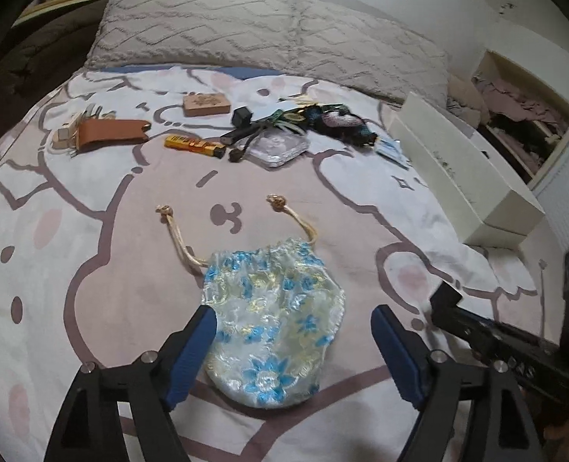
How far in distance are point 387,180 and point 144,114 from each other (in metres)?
0.374

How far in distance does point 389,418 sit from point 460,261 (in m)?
0.213

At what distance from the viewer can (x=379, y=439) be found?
4.00 inches

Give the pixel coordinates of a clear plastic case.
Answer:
(277, 150)

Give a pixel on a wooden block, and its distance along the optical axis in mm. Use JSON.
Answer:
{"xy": [206, 103], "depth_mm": 325}

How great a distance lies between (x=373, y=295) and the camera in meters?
0.180

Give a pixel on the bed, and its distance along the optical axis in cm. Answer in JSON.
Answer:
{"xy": [100, 289], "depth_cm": 12.7}

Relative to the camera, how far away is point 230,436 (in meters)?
0.095

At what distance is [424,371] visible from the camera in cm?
5.9

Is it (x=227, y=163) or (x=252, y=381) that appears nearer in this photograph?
(x=252, y=381)

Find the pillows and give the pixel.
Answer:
[263,27]

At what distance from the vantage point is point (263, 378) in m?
0.108

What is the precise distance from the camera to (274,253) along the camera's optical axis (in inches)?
6.26

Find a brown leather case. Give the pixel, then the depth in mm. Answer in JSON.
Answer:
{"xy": [111, 133], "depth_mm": 221}

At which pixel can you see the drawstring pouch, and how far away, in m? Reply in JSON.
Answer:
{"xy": [273, 324], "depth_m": 0.133}

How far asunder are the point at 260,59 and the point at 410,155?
48.6 cm

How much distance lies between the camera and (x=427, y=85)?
67.6cm

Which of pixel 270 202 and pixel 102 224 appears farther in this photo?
pixel 270 202

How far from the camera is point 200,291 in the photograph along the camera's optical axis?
15.2cm

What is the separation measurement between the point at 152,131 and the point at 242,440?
1.124 feet

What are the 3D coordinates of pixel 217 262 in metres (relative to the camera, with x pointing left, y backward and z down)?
(0.044, -0.151, 0.020)

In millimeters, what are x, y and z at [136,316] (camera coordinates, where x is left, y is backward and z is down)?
(98, -127, 55)

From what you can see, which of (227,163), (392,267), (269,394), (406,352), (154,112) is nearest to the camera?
(406,352)
